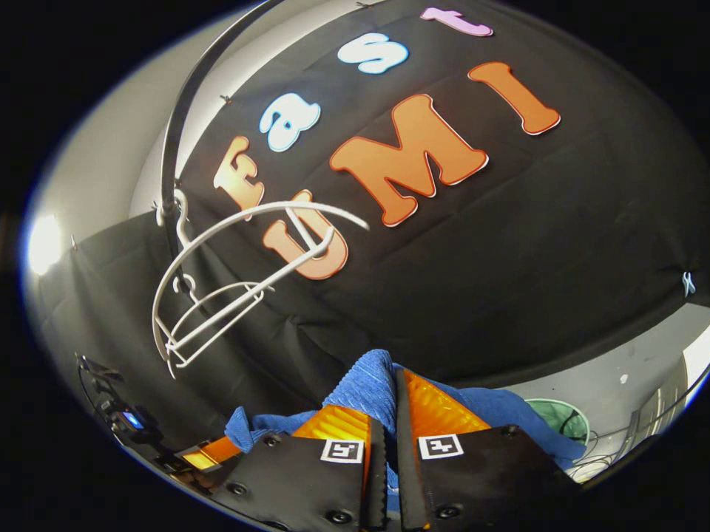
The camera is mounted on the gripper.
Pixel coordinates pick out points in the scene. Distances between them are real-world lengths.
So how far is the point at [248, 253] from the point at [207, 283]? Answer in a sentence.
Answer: The distance is about 27.1 cm.
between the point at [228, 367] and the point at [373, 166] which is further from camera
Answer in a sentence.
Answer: It would be the point at [228, 367].
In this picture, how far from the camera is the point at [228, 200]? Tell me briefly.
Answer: Close to 84.8 cm.
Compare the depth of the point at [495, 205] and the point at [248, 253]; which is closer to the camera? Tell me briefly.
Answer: Going with the point at [495, 205].
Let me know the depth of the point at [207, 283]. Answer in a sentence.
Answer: That's 90.7 cm.
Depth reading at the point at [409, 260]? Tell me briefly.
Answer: Looks like 72.1 cm.
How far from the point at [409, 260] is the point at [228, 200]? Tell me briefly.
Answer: Estimated: 76.6 cm.
